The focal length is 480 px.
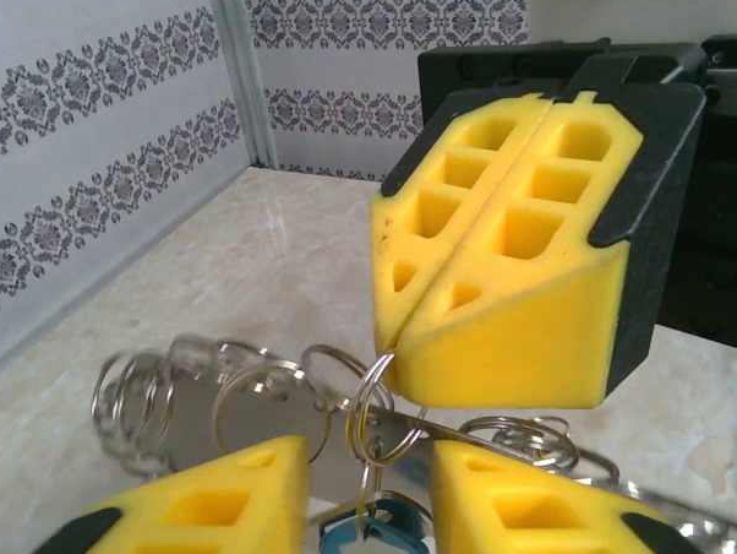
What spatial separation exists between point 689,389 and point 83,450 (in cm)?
51.2

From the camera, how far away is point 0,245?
50.3cm

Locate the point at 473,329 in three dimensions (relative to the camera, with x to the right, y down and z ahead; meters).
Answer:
(0.016, 0.008, 0.075)

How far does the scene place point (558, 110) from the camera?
96 mm

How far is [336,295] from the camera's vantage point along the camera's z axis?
1.749ft

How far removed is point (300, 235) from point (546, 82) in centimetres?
54.3

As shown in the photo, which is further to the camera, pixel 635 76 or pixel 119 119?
pixel 119 119

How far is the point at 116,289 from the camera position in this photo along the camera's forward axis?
57.4 cm

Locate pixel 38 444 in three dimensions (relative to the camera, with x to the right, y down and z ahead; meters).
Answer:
(-0.285, 0.144, 0.408)

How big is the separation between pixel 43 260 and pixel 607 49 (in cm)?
61.2

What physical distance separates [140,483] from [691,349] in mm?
486

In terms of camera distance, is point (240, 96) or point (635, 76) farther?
point (240, 96)

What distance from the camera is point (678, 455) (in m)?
0.35

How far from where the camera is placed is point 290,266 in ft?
1.91

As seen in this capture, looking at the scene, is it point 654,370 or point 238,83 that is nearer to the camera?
point 654,370

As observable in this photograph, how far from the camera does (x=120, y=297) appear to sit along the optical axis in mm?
563

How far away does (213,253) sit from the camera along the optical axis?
619 millimetres
